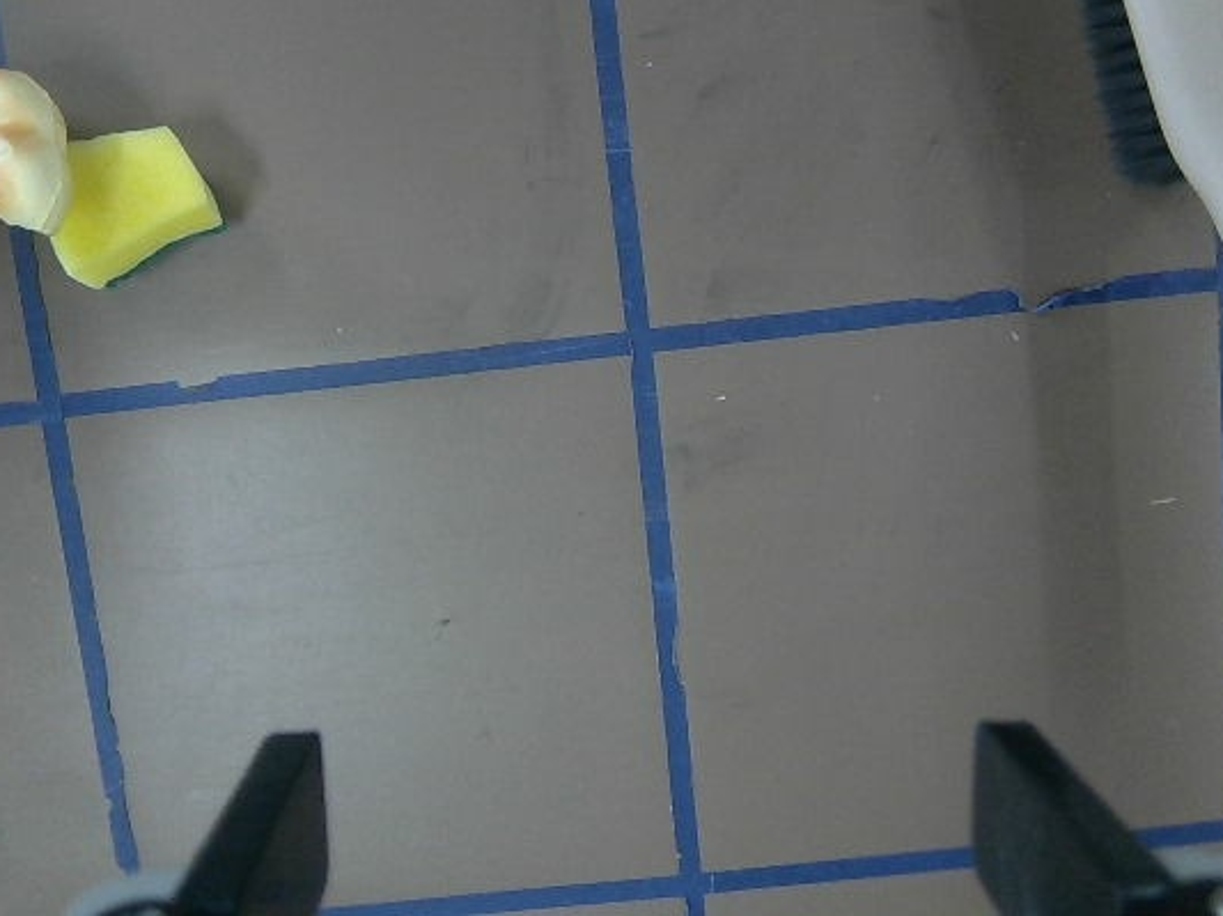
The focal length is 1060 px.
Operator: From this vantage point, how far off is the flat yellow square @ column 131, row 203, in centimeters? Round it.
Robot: 40
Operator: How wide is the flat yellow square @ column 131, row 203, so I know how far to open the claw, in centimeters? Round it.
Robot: 6
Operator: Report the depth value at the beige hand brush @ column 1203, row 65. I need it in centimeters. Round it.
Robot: 36
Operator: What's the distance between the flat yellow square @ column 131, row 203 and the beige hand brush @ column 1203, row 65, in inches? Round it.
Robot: 15
